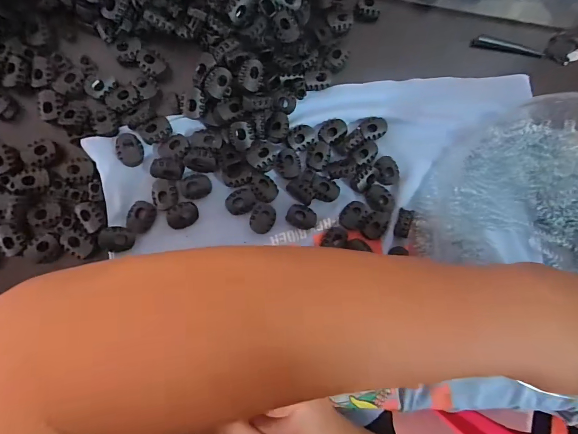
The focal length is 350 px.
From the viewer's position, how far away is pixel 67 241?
24.1 centimetres

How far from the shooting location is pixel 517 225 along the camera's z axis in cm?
26.8

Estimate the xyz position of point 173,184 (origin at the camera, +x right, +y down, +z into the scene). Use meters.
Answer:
(-0.081, -0.023, 0.252)

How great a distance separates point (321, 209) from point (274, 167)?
4.7 centimetres

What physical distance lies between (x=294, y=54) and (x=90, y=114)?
0.150 meters

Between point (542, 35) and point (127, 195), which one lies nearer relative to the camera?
point (127, 195)

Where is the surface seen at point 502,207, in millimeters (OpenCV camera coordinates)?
(164, -7, 266)

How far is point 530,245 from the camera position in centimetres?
27.1

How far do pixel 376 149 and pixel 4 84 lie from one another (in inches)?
10.39

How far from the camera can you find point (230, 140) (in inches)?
10.01

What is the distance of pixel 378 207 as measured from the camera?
26.5cm

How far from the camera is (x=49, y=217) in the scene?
0.241 metres

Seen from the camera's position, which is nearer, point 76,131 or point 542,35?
point 76,131

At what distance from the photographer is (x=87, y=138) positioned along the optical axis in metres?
0.248

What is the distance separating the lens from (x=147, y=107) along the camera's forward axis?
25.2 cm

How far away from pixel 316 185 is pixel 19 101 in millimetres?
213

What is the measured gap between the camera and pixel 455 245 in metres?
0.259

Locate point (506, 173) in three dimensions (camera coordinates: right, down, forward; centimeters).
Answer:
(16.4, -3.3, 26.0)

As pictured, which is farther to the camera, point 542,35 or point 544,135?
point 542,35

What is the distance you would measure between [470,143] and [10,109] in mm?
333

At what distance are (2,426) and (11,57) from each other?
0.246m
